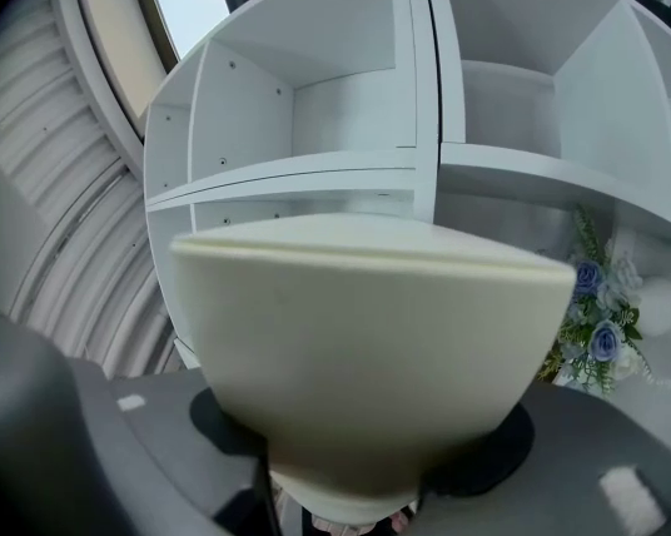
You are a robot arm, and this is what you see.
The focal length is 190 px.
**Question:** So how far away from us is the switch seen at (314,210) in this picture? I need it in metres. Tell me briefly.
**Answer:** The camera can't see the switch from here.

